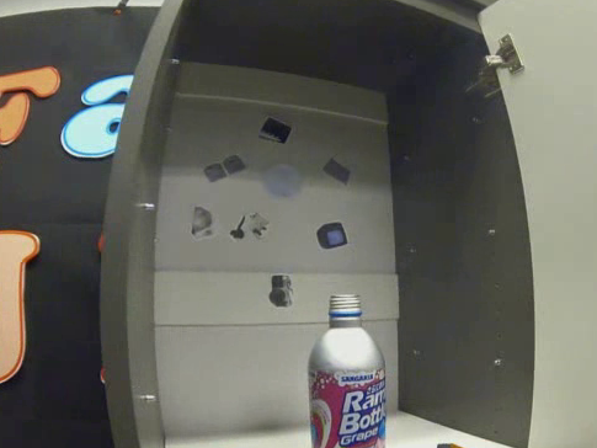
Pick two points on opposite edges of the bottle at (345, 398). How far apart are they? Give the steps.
Physical size ~ 6.0 cm
Endpoints: (310, 398), (385, 398)
Size in pixels = 385 - 310 = 75 px
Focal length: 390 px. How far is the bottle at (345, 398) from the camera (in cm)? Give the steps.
Distance = focal length * physical size / size in pixels = 390 * 6.0 / 75 = 31.2 cm
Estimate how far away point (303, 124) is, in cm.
58.2
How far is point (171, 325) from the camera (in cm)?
47.7
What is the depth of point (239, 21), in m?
0.400
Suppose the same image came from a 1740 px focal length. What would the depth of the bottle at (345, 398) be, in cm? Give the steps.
Distance = focal length * physical size / size in pixels = 1740 * 6.0 / 75 = 139.2 cm
